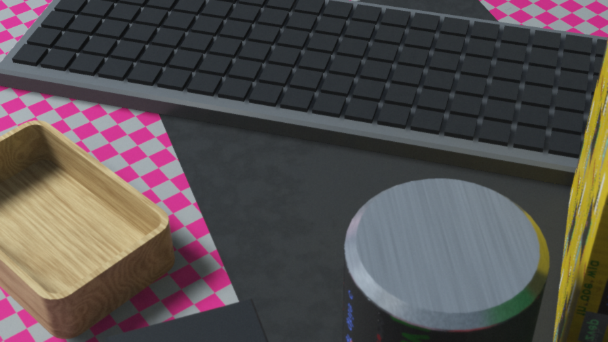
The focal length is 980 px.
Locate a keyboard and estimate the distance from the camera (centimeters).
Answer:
[328,75], 57.8 centimeters

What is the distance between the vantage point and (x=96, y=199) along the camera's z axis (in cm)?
52.5

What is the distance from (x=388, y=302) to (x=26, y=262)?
0.758 ft

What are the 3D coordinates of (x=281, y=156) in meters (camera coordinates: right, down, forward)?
(-0.013, -0.008, 0.551)

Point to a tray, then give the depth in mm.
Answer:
(73, 232), 507 mm

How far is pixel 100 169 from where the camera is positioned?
0.50m

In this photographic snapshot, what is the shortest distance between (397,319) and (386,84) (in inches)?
10.37

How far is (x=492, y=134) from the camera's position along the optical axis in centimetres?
53.7

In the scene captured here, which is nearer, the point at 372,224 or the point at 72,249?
the point at 372,224

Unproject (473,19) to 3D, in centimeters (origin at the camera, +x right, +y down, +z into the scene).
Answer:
(10.8, -9.7, 62.4)

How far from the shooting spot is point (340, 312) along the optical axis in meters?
0.47

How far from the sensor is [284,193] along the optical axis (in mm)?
529

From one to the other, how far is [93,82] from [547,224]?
0.28 m

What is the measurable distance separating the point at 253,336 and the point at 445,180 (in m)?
0.10

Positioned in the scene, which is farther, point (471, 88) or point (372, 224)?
point (471, 88)

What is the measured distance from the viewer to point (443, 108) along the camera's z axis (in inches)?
21.81

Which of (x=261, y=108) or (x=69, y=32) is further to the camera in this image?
(x=69, y=32)

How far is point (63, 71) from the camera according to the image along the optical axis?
1.935ft

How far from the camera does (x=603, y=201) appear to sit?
33.5 cm
